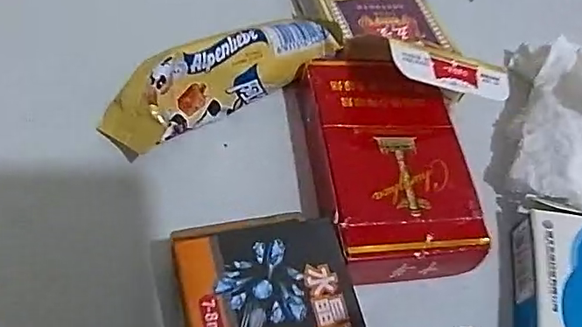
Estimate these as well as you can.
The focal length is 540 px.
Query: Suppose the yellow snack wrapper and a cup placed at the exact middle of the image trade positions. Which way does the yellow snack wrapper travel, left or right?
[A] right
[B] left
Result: A
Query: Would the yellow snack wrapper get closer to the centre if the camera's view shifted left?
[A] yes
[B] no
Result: A
